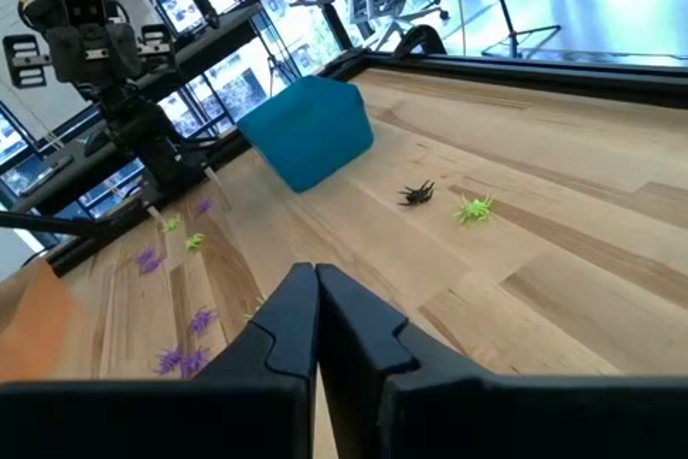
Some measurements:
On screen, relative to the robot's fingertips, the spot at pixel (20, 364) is lower.
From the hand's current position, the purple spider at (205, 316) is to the left.
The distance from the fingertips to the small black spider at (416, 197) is 0.305 meters.
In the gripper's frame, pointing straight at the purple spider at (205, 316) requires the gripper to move down.
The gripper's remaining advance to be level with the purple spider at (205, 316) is 0.263 meters.
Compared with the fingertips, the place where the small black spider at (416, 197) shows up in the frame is higher.
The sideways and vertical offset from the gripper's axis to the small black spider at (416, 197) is 0.108 meters to the right and 0.078 meters down.
